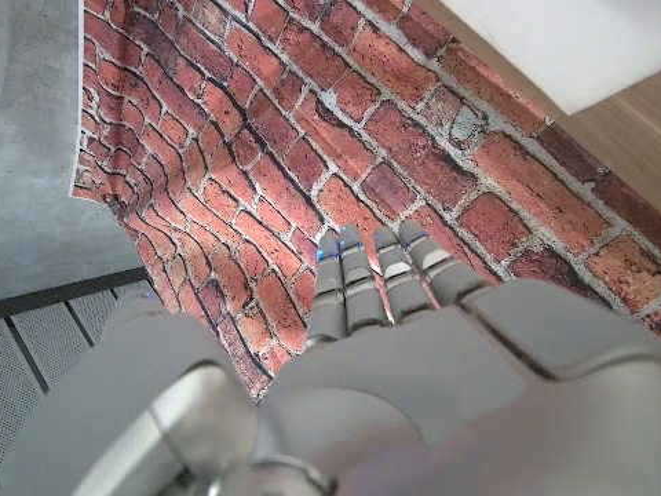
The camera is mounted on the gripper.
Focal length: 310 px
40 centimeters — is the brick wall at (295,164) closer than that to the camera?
No

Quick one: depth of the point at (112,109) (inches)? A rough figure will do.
36 inches

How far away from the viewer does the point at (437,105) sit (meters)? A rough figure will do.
0.48 meters

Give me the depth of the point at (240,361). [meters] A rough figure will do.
0.67 meters

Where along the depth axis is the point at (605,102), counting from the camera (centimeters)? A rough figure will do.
31 centimeters

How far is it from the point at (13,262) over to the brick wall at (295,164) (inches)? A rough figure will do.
53 inches

